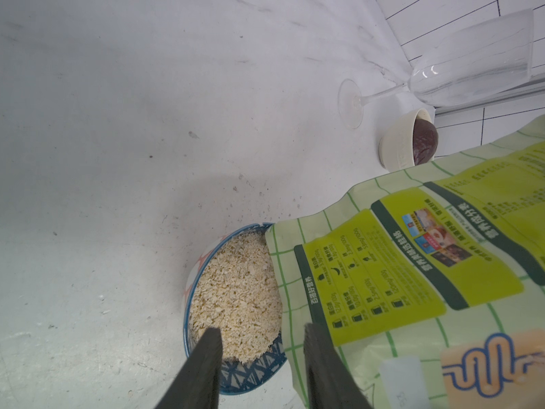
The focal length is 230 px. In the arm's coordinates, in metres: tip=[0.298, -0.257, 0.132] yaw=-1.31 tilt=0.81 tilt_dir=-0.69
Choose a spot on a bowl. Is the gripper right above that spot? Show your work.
Bowl: pixel (241, 377)
Spot straight below the gripper: (187, 290)
Gap right in the image ≈ 0.042 m
Gap up in the image ≈ -0.072 m
Image right, in the arm's axes = (cos(yaw), sin(yaw)) = (cos(-1.31), sin(-1.31)) = (0.258, -0.966)
Image up, in the arm's axes = (-sin(yaw), cos(yaw)) = (0.966, 0.258)
Move = gap right * image right + gap up * image up = 0.042 * (0.258, -0.966) + (-0.072) * (0.966, 0.258) = (-0.059, -0.059) m
New position = tip + move = (0.298, -0.257) + (-0.059, -0.059) = (0.239, -0.316) m
Length of the move = sqrt((-0.059)^2 + (-0.059)^2) = 0.083 m
Lined up (within 0.02 m)? 0.083 >= 0.02, so no
